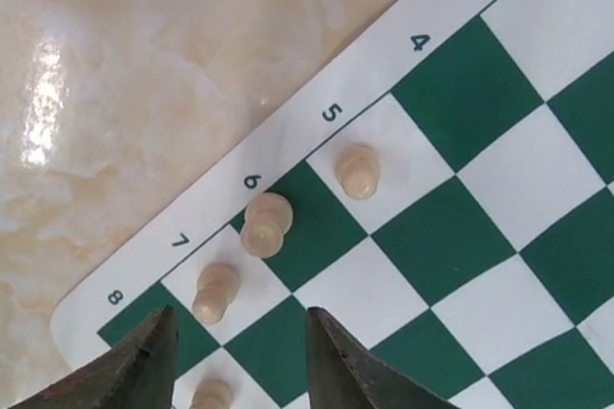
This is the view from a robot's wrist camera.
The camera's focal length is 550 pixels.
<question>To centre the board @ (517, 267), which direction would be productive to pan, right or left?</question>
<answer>Right</answer>
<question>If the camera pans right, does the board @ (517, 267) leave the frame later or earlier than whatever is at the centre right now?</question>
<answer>Later</answer>
